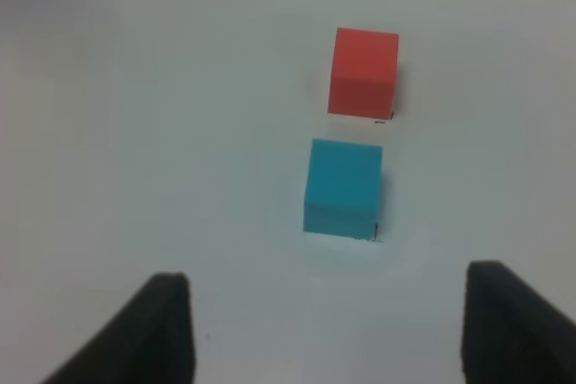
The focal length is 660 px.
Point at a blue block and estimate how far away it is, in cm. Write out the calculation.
Position in the image: (343, 193)
Opposite edges: (338, 234), (349, 143)
Apparent size = √((349 - 338)² + (234 - 143)²) = 92 px
Real size ≈ 5.4 cm
Distance from the camera = focal length × real size / apparent size = 660 × 5.4 / 92 = 38.7 cm
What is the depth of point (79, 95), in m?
0.45
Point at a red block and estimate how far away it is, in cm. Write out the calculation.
Position in the image: (364, 66)
Opposite edges: (359, 115), (368, 32)
Apparent size = √((368 - 359)² + (115 - 32)²) = 83 px
Real size ≈ 5.5 cm
Distance from the camera = focal length × real size / apparent size = 660 × 5.5 / 83 = 43.7 cm
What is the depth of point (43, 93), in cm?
44.7
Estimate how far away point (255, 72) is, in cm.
46.2
